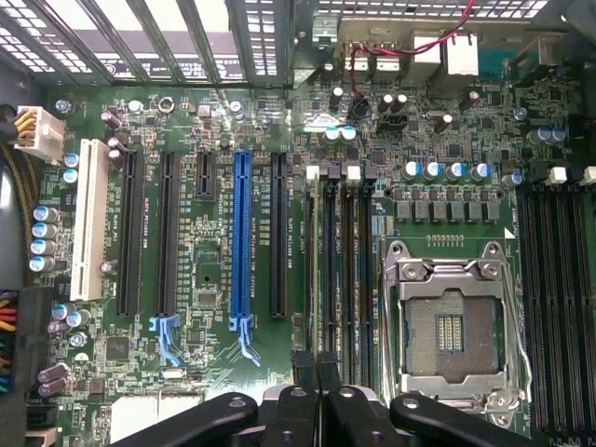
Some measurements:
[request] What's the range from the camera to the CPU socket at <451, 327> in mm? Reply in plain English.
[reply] 204mm from the camera.
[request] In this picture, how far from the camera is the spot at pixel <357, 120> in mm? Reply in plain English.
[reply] The spot at pixel <357, 120> sits about 219mm away.
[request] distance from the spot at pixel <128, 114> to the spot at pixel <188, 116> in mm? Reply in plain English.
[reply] Close to 36mm.
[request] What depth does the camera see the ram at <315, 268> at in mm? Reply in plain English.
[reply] I'd estimate 203mm.
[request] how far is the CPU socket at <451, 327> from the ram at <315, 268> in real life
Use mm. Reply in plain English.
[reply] Best guess: 83mm.
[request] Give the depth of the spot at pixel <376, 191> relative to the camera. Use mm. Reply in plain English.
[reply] Around 214mm.
